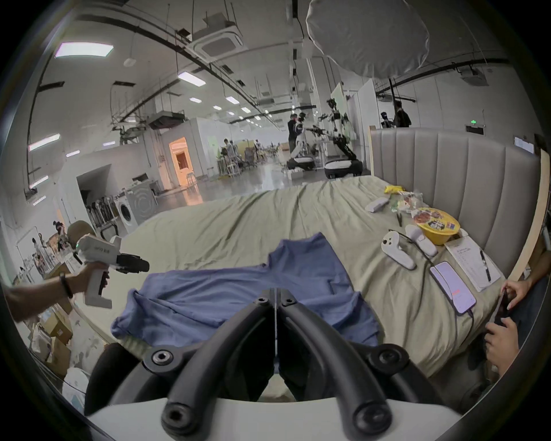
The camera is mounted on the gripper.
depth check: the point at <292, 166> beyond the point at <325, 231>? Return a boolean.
True
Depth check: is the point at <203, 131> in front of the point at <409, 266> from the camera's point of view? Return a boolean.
False
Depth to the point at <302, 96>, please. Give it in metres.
About 5.79 m
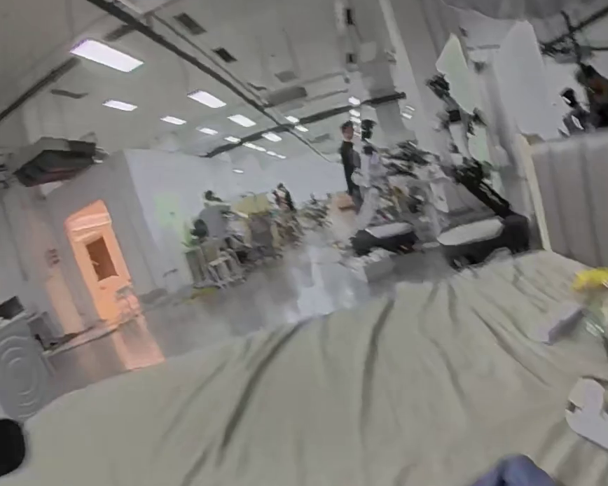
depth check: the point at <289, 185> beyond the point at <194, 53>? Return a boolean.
True
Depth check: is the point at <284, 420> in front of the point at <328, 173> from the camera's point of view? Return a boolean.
True
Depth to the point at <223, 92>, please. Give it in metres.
About 7.72 m
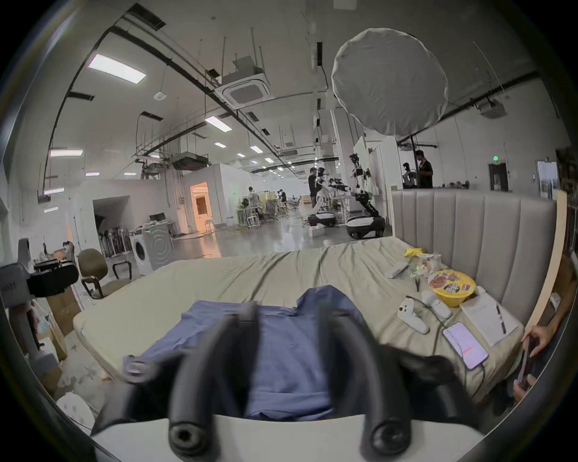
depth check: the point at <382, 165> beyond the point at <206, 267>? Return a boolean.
True
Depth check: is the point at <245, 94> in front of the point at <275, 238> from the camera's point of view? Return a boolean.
True
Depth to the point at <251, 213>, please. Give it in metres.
About 6.20 m
